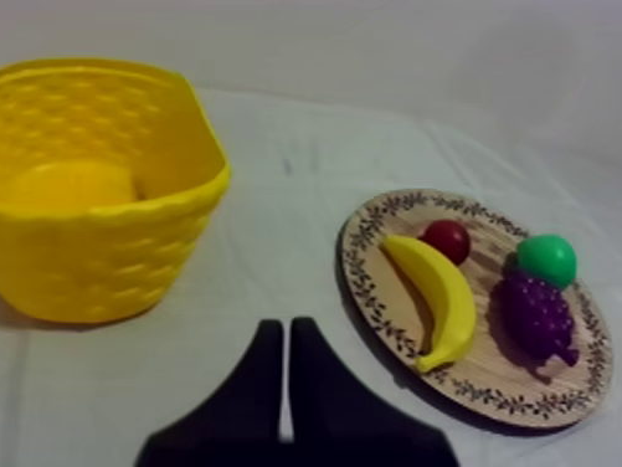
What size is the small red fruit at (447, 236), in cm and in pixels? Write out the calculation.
Real size ≈ 4.7 cm
Endpoints: (430, 224), (469, 252)
Size in pixels = sqrt((469 - 430)^2 + (252 - 224)^2) = 48 px
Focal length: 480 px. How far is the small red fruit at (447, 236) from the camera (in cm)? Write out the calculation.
Depth = focal length * real size / size in pixels = 480 * 4.7 / 48 = 47.0 cm
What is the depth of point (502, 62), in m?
0.730
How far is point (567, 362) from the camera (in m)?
0.351
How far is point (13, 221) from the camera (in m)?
0.230
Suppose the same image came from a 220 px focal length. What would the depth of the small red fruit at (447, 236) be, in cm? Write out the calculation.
Depth = focal length * real size / size in pixels = 220 * 4.7 / 48 = 21.5 cm
